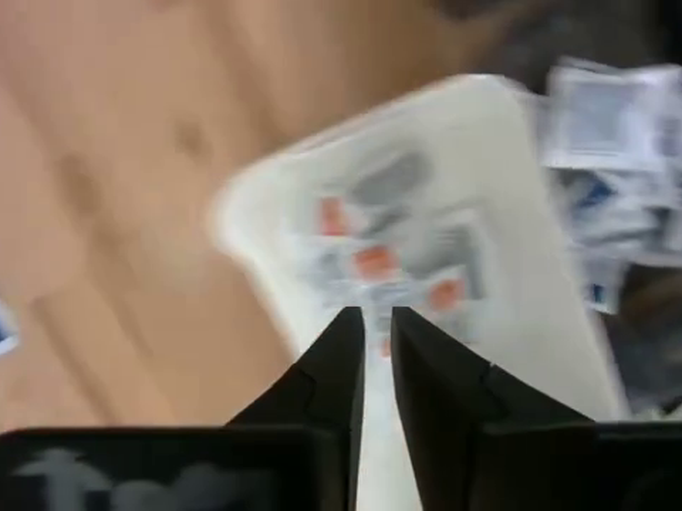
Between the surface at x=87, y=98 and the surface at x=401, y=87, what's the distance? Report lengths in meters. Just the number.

0.172

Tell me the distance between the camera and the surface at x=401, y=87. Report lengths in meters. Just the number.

0.264

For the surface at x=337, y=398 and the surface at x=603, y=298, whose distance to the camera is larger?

surface at x=603, y=298

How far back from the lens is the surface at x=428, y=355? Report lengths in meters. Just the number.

0.079

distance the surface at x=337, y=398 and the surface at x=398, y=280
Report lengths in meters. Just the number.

0.206

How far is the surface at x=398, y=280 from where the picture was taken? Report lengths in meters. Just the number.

0.268

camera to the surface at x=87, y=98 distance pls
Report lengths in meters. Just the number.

0.248

